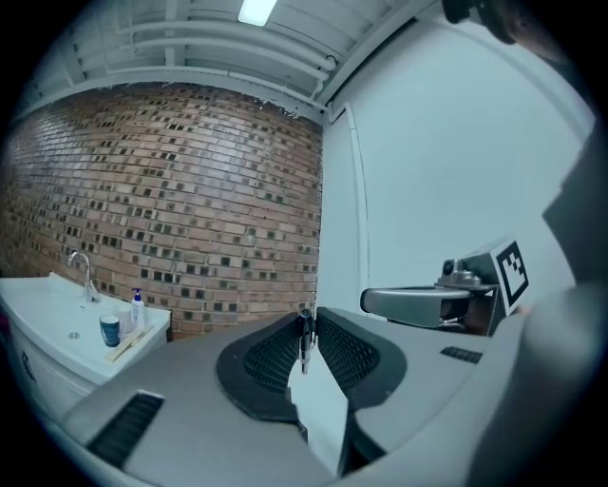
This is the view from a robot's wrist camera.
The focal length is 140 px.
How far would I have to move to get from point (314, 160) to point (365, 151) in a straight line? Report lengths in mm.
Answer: 480
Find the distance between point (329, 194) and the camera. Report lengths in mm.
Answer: 960
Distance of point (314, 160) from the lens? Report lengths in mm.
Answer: 1072
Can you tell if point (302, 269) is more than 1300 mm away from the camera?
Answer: no
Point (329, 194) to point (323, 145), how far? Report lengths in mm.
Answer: 566
